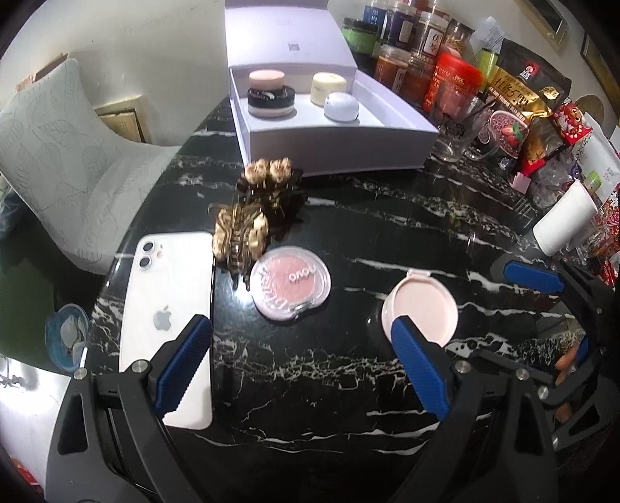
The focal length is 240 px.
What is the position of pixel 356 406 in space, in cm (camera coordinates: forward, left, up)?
(13.1, -3.6, -10.6)

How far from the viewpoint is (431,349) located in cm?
8.0

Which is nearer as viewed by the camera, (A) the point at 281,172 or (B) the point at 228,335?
(B) the point at 228,335

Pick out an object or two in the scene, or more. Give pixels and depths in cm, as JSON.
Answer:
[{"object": "black marbled bench", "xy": [388, 240], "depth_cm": 20.6}, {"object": "white phone", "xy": [167, 310], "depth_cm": 14.4}, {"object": "pink blush compact", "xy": [291, 284], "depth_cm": 16.4}, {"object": "pale pink round case", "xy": [422, 308], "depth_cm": 15.3}, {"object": "open white box", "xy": [329, 136], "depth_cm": 20.0}]

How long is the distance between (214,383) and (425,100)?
1.909 ft

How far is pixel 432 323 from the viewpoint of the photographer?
0.147 meters

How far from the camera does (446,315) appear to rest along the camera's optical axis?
15.0cm

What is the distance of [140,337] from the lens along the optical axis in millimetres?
130

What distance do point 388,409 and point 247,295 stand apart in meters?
0.131

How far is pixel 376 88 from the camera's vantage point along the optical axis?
0.308 metres

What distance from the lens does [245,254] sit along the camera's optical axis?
163 millimetres

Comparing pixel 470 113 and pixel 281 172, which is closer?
pixel 281 172

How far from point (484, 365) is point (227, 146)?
308 millimetres

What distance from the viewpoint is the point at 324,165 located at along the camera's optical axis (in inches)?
9.02

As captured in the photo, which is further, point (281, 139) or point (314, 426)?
point (281, 139)

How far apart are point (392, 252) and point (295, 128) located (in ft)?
0.446

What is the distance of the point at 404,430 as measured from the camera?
0.394ft

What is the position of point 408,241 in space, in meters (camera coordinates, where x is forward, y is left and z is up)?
(0.209, -0.099, 0.006)
